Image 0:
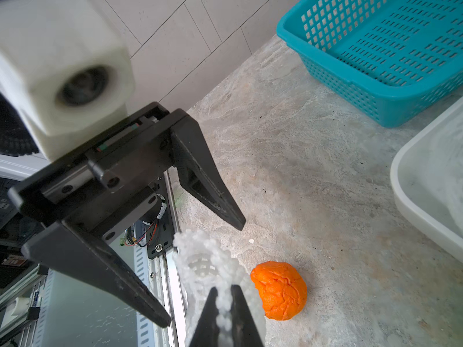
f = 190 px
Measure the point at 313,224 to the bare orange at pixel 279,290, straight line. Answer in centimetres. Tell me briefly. Roughly 11 centimeters in a straight line.
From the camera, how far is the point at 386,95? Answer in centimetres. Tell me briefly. Looks like 21 centimeters.
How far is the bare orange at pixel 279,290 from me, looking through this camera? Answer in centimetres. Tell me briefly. 22 centimeters or so.
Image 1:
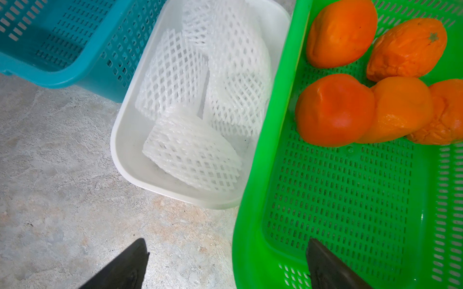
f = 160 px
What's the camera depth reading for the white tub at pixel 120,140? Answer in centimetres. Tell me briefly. About 17 centimeters.
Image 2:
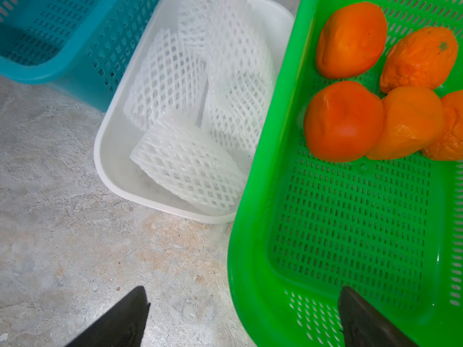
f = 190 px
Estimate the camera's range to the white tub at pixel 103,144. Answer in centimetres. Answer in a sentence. That's 19 centimeters.
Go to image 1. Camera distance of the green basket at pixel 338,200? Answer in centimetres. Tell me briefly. Roughly 21 centimeters from the viewpoint.
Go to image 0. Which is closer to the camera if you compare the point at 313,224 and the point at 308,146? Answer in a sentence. It looks like the point at 313,224 is nearer.
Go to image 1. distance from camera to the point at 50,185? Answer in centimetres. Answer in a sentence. It's roughly 23 centimeters from the lens.
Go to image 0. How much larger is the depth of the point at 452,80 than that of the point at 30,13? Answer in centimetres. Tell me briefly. 18 centimeters behind.
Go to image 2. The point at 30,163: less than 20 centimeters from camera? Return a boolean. false
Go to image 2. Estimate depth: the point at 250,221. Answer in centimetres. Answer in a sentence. It's 14 centimeters away.
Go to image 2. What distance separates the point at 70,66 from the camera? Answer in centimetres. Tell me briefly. 17 centimeters.
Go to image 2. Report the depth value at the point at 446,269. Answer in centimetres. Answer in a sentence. It's about 20 centimeters away.
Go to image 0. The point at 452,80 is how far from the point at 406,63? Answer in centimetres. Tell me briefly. Approximately 11 centimeters.
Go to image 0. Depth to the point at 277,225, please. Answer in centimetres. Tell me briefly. Depth: 31 centimeters.
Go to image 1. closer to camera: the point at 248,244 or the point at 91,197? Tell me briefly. The point at 248,244, by the look of it.
